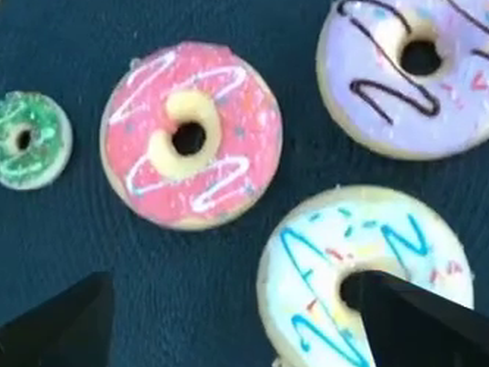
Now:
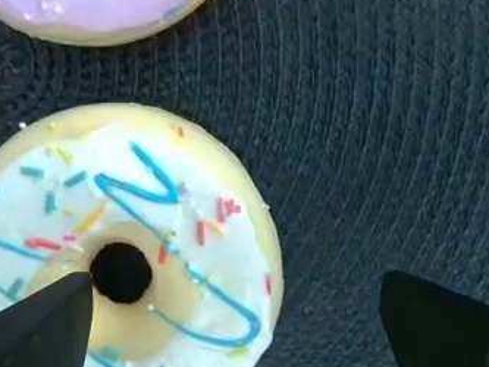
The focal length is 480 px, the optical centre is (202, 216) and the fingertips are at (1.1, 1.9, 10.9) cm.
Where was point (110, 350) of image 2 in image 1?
[349, 330]
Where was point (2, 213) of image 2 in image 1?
[317, 229]
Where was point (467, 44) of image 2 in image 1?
out of view
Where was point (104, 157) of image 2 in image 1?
[390, 217]
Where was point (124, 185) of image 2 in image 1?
[396, 236]
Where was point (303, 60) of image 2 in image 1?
out of view
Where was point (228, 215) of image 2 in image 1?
[454, 272]
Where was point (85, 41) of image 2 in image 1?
[392, 153]
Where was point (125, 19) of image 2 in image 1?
[427, 148]
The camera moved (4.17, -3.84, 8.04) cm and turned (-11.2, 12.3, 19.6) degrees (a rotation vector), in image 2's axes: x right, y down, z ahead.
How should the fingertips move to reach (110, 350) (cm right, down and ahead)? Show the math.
Same point in image 1: (349, 330)
Lens distortion: small
Without the rotation = (349, 330) rotated by (11.2, -12.3, -19.6) degrees = (254, 197)
Shift in y = 197 - 350 = -153 px
Pixels from centre = 197 - 216 = -19 px
Depth = (focal length * move down - pixels from centre * move ahead) / shift = (480 * (-3.84) - (-19) * 8.04) / (-153) = (-1843.2 - (-152.76)) / (-153) = -1690.44 / (-153) = 11.0 cm
Right of the camera = (x - centre x) * depth / focal length = (110 - 202) * 11.0 / 480 = -2.1 cm
Down from the camera = (y - centre y) * depth / focal length = (350 - 216) * 11.0 / 480 = 3.1 cm
Offset = (right, down, depth) - fingertips = (-2.1, 3.1, 11.0) - (1.1, 1.9, 10.9) = (-3.2, 1.2, 0.1) cm
Between the fingers? maybe
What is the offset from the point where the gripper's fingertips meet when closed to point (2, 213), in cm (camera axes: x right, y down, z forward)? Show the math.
Same point in image 1: (317, 229)
Lens distortion: small
Without the rotation = (317, 229) rotated by (11.2, -12.3, -19.6) degrees = (196, 115)
Shift in x = 196 - 2 = 194 px
Pixels from centre = 196 - 202 = -6 px
Depth = (focal length * move right - pixels from centre * move ahead) / shift = (480 * 4.17 - (-6) * 8.04) / 194 = (2001.6 - (-48.24)) / 194 = 2049.84 / 194 = 10.6 cm
Right of the camera = (x - centre x) * depth / focal length = (2 - 202) * 10.6 / 480 = -4.4 cm
Down from the camera = (y - centre y) * depth / focal length = (213 - 216) * 10.6 / 480 = -0.1 cm
Offset = (right, down, depth) - fingertips = (-4.4, -0.1, 10.6) - (1.1, 1.9, 10.9) = (-5.5, -2.0, -0.3) cm
Between the fingers? no
